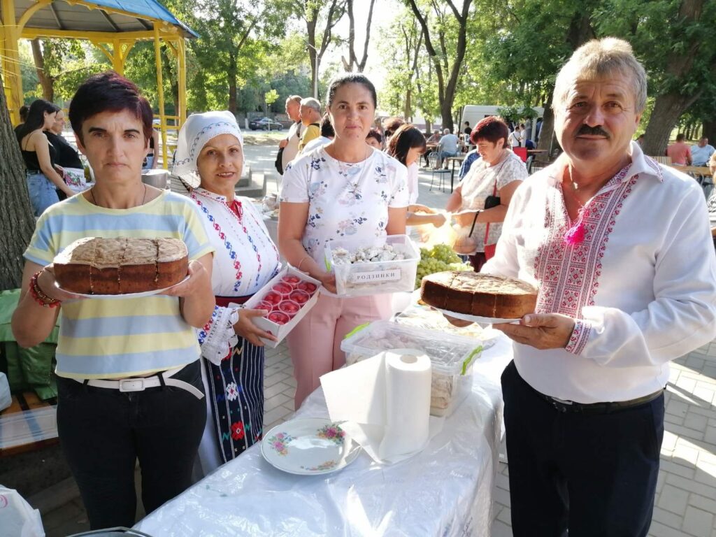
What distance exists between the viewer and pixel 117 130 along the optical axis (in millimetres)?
1528

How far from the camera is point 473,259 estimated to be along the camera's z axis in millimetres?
4422

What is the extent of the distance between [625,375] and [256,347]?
155cm

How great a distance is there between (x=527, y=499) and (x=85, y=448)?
64.9 inches

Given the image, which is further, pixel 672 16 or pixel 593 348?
pixel 672 16

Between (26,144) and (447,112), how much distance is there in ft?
61.5

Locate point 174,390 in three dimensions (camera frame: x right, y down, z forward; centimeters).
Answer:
(-63, 42, 164)

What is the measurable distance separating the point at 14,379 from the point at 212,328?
1.76 metres

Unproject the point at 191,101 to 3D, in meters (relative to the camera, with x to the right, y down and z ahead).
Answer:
(-9.61, -9.65, 27.45)

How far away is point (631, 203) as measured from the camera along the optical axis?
1.46 m

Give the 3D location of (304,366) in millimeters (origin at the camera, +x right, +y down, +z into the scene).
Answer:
(-281, 516, 2502)

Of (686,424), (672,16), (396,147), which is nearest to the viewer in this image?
(686,424)

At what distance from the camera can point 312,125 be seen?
21.8 feet

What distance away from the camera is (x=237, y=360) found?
217 centimetres

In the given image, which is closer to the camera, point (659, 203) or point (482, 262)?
point (659, 203)

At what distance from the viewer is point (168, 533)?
1279 mm

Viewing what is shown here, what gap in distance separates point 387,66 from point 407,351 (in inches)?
1669

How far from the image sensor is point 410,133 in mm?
4559

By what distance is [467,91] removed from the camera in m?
33.0

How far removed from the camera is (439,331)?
212 cm

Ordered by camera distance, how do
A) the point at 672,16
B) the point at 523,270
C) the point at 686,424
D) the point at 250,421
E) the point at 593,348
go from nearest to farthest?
the point at 593,348 → the point at 523,270 → the point at 250,421 → the point at 686,424 → the point at 672,16

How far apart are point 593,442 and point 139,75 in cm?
2741

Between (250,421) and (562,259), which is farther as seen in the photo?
(250,421)
